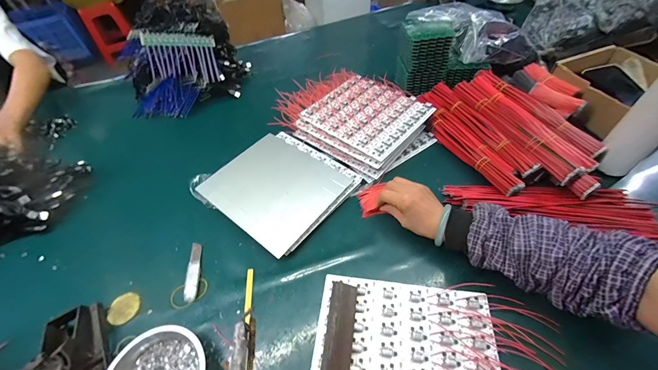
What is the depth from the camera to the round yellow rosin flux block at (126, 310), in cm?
44.1
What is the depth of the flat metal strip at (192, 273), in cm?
47.2
